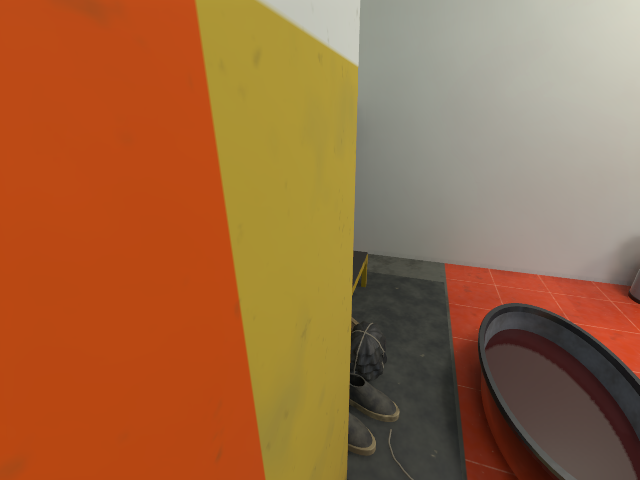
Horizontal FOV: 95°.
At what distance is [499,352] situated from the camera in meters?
1.220

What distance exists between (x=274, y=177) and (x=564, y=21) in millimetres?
2117

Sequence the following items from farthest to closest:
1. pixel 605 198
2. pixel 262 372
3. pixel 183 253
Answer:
pixel 605 198, pixel 262 372, pixel 183 253

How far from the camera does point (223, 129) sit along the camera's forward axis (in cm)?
17.5

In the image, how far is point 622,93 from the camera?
61.23 inches

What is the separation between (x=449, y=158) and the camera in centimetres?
193.1

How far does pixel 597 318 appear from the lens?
1.584 meters

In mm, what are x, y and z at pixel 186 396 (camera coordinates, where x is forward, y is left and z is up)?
(169, 76, -90)

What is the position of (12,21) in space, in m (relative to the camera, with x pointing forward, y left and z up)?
(0.083, 0.087, 0.062)

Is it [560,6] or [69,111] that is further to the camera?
[560,6]

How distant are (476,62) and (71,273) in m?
2.143

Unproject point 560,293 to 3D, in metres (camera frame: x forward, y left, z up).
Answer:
(1.807, -1.469, -0.327)

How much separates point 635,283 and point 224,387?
2.436 m

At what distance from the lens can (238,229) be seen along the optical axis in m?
0.201

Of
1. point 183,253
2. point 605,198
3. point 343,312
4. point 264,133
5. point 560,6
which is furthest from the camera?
point 605,198

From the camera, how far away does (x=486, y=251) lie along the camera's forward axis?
6.804 ft

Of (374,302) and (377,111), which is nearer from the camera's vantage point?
(374,302)

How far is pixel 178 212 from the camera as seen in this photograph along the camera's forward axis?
0.488 ft

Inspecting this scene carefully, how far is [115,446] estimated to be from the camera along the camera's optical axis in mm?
129

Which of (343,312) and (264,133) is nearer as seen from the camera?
(264,133)

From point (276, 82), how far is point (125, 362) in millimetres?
207

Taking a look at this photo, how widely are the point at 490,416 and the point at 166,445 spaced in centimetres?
119.7

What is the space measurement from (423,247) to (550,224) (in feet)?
2.569
